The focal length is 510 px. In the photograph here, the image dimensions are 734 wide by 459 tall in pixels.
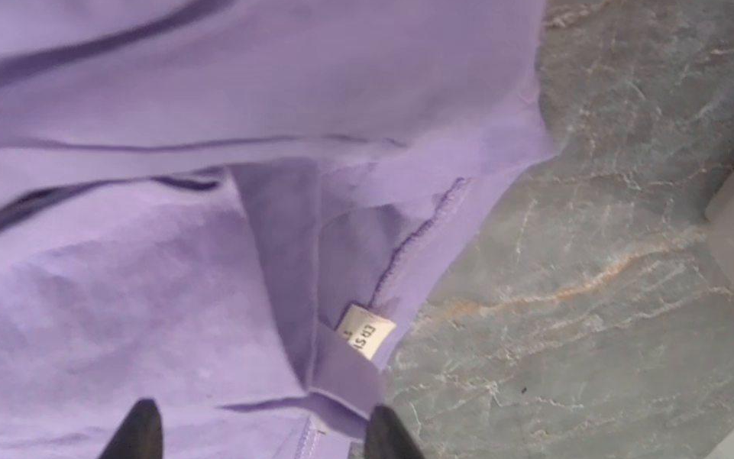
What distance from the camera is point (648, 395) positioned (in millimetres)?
292

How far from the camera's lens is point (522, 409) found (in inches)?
10.40

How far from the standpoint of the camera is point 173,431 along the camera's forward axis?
0.582ft

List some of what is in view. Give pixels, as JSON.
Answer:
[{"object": "small white tag", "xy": [367, 331]}]

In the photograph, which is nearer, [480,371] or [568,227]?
[568,227]

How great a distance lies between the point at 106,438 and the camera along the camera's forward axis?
6.30 inches

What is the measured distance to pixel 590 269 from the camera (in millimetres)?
218

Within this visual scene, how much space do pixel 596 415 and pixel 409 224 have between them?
0.551ft

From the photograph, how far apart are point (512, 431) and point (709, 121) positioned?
15.0cm

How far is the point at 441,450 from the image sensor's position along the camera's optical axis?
263 mm

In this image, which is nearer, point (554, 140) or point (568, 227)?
point (554, 140)

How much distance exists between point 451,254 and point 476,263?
0.55 inches

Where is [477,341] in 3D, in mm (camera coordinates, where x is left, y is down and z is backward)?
(-40, 38, -222)

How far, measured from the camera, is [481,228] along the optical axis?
0.607 ft

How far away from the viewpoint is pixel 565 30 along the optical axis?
15.0 cm

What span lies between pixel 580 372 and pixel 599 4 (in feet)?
0.525

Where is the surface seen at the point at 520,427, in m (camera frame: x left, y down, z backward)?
(-0.066, 0.081, -0.272)
